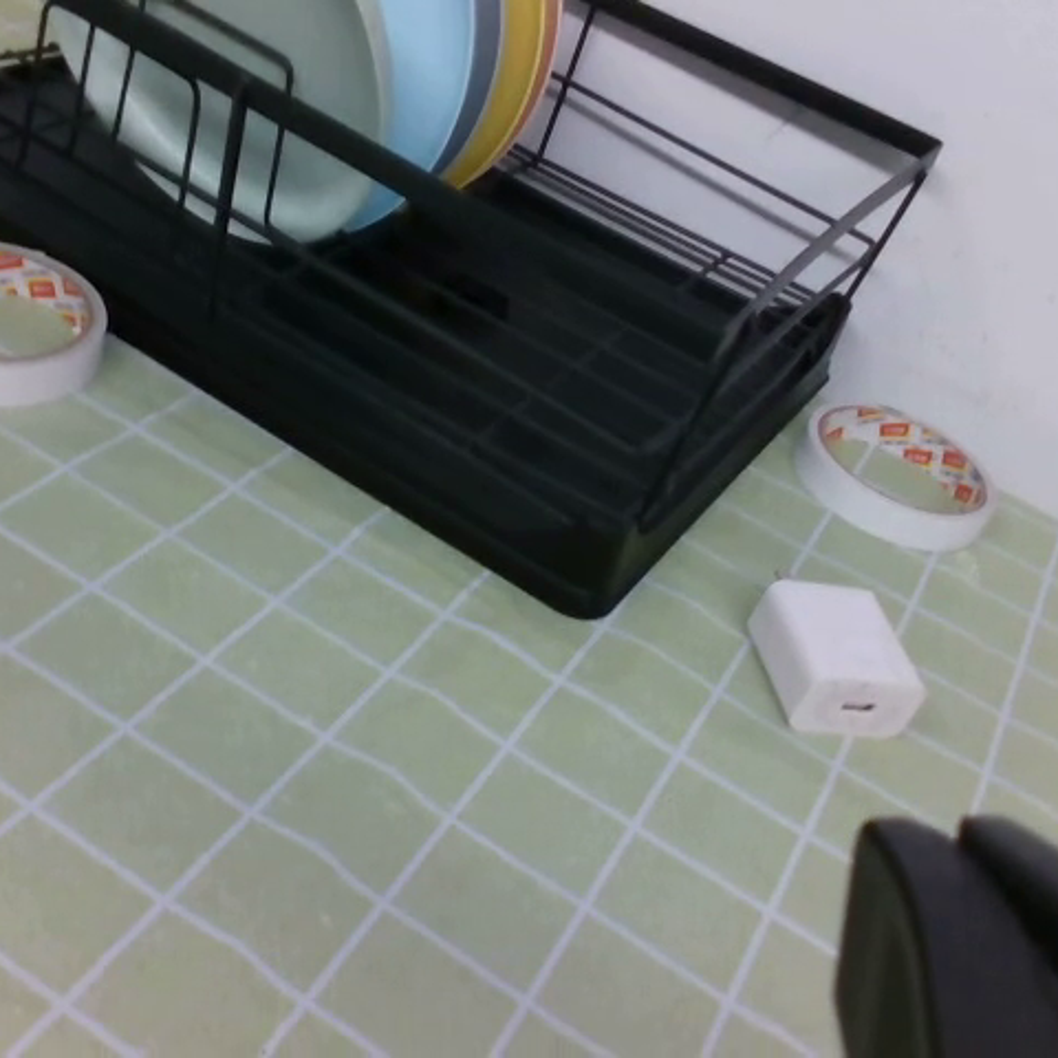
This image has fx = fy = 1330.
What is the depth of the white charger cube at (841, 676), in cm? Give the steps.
Physical size ≈ 6.3 cm
Edge pixels: (794, 581), (871, 735)
Size in the image = sqrt((871 - 794)^2 + (735 - 581)^2) = 172 px
Depth = focal length * physical size / size in the image = 1330 * 6.3 / 172 = 48.7 cm
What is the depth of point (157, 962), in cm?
35.4
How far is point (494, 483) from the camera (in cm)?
49.8
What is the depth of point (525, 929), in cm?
39.4
